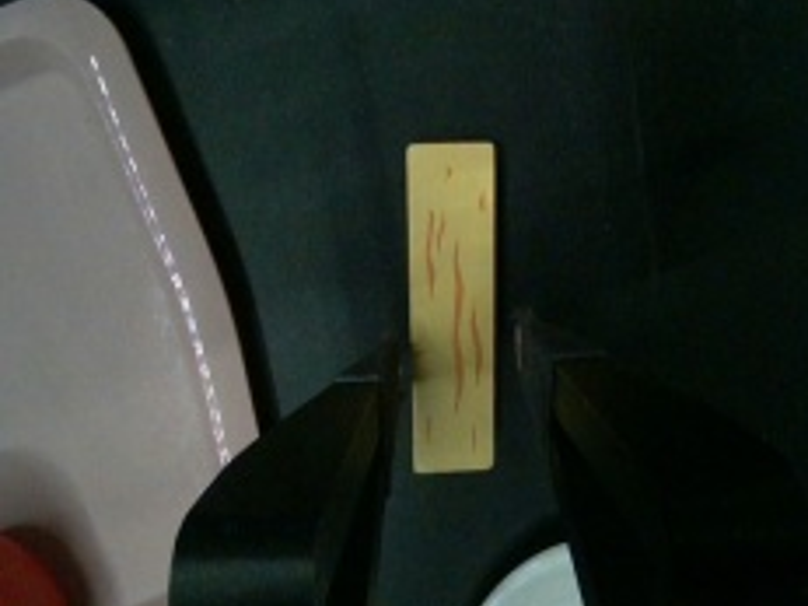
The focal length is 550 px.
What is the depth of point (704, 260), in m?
0.18
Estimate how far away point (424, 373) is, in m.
0.17
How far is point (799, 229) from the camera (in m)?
0.18
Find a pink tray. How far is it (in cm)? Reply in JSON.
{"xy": [124, 274], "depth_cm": 17.3}
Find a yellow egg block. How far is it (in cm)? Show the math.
Pixel: (456, 310)
Edges: (410, 308), (494, 308)
Size in pixels = 494 - 410 = 84 px
True size ≈ 2.6 cm
Depth = focal length * true size / size in pixels = 550 * 2.6 / 84 = 17.0 cm
